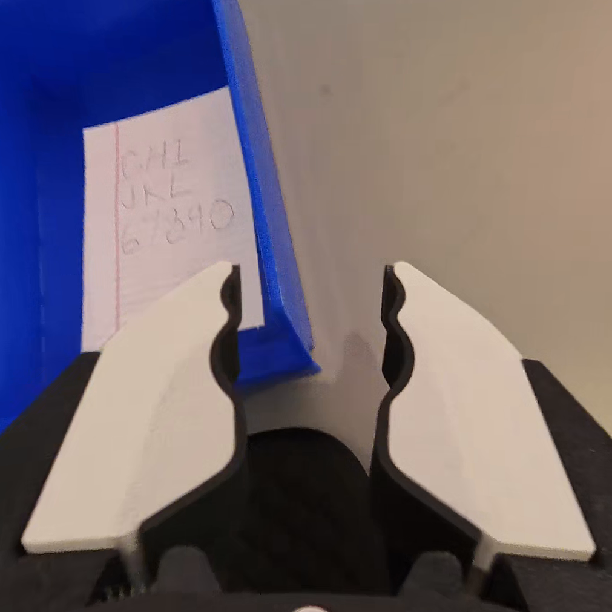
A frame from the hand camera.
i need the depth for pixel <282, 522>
9.8 in.

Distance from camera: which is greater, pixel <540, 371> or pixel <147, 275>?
Pixel <147, 275>.

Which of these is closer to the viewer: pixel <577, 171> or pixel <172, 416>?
Pixel <172, 416>.

